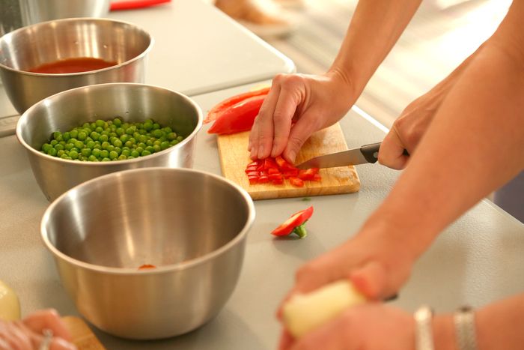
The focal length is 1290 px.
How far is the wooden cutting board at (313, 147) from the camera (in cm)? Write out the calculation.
Endpoints: (225, 177), (355, 166)
Real size: about 16.0 cm
Size in the image = sqrt((355 - 225)^2 + (177 - 166)^2) = 130 px
Depth = focal length * real size / size in the image = 1290 * 16.0 / 130 = 158.8 cm
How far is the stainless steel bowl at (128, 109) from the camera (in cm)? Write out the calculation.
Endpoints: (26, 153), (200, 110)
Real size: about 21.7 cm
Size in the image = sqrt((200 - 26)^2 + (153 - 110)^2) = 179 px
Depth = focal length * real size / size in the image = 1290 * 21.7 / 179 = 156.4 cm
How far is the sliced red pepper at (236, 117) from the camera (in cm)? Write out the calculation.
Endpoints: (208, 131), (261, 106)
Real size: about 7.5 cm
Size in the image = sqrt((261 - 208)^2 + (131 - 106)^2) = 59 px
Depth = focal length * real size / size in the image = 1290 * 7.5 / 59 = 164.0 cm
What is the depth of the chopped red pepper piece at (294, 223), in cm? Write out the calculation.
Endpoints: (275, 236), (313, 207)
Real size: about 5.5 cm
Size in the image = sqrt((313 - 275)^2 + (236 - 207)^2) = 48 px
Depth = focal length * real size / size in the image = 1290 * 5.5 / 48 = 147.8 cm
